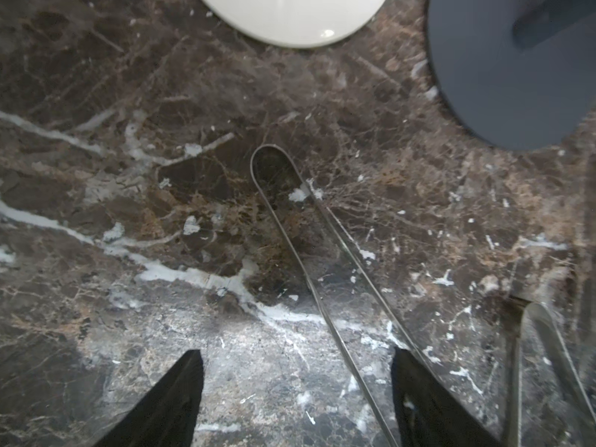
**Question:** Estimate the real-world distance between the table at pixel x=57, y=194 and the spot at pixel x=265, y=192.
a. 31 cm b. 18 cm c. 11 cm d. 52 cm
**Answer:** c

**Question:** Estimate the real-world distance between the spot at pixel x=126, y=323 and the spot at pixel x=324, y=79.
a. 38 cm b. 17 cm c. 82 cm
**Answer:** b

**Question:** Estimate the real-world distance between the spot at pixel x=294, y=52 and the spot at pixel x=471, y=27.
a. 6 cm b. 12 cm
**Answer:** b

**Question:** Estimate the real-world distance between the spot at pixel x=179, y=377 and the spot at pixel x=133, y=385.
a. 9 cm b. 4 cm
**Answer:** a

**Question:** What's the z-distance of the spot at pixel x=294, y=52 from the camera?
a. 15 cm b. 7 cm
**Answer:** a

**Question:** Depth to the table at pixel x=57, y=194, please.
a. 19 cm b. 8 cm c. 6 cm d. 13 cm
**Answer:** d

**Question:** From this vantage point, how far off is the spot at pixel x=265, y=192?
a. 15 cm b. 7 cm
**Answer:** a

